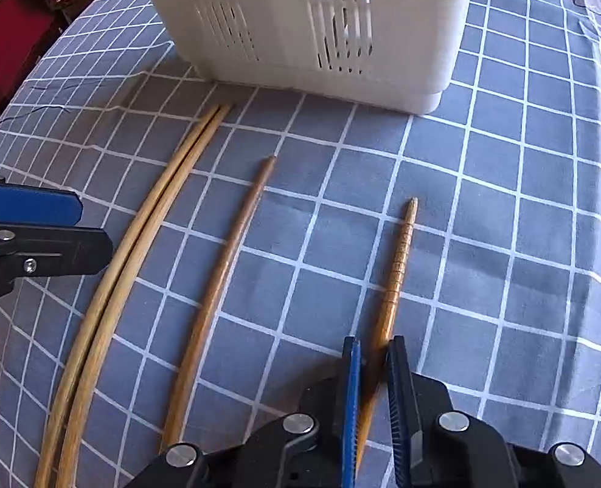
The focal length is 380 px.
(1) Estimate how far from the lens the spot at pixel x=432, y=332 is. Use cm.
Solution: 12.4 cm
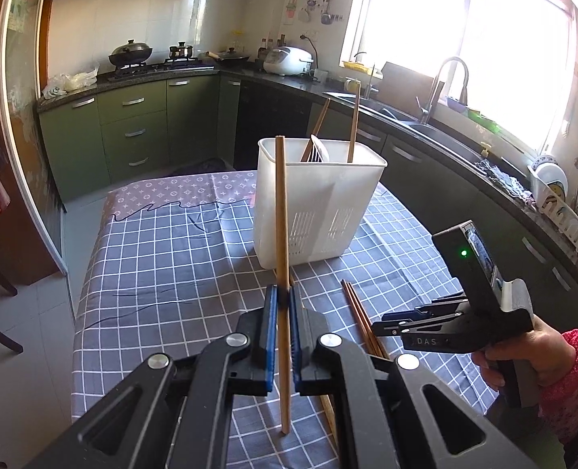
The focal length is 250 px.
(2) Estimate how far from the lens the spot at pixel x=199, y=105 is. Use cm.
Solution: 152.0 cm
